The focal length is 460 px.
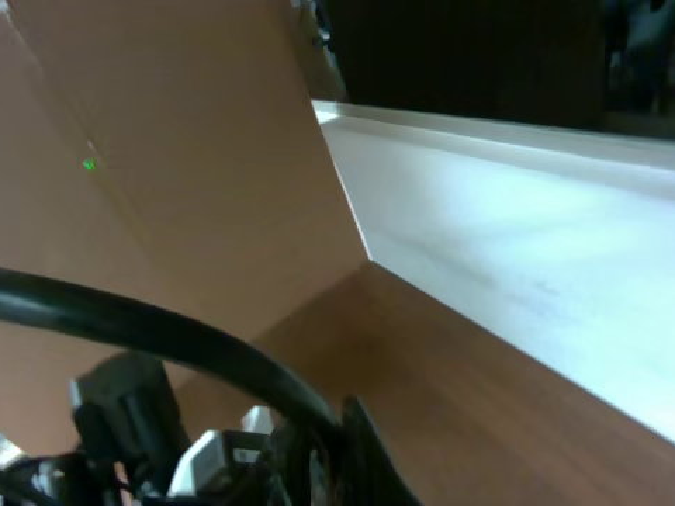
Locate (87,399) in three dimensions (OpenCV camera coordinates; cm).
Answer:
(-17.4, 10.2, 31.3)

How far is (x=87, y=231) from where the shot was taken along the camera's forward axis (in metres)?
0.794

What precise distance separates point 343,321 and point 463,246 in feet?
1.107

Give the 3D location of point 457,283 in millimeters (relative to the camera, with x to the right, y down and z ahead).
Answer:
(221, 56, 845)

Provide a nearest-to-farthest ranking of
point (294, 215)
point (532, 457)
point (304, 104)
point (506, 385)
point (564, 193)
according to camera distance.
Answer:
point (564, 193), point (532, 457), point (506, 385), point (304, 104), point (294, 215)

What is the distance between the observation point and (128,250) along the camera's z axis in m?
0.841

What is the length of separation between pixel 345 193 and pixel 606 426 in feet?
2.168

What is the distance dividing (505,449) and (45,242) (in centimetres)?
80.4

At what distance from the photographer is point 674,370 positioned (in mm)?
529

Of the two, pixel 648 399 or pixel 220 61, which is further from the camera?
pixel 220 61

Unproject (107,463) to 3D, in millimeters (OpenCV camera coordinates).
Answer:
(-165, 151, 324)

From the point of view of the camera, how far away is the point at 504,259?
686mm

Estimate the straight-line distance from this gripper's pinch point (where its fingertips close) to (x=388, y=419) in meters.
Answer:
0.705

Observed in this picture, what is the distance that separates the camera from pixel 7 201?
721mm

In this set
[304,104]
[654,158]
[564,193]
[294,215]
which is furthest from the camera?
[294,215]

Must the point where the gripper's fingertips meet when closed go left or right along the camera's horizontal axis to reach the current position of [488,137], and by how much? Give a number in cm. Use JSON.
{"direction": "right", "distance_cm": 19.7}

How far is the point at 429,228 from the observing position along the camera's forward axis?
821 millimetres

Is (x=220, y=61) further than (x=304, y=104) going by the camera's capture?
No

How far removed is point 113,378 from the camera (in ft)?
1.076

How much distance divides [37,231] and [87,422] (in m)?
0.575

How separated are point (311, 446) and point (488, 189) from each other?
0.606m

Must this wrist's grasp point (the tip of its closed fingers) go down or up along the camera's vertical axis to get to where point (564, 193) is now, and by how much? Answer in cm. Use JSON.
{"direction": "up", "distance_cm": 10.3}

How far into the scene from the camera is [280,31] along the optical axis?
863 millimetres

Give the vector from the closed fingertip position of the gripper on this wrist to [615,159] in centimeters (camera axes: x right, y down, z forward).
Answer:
(27.9, -12.8, 36.1)

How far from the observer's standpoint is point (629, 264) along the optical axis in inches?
19.79

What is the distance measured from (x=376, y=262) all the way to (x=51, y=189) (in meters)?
0.698

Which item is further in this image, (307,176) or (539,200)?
(307,176)
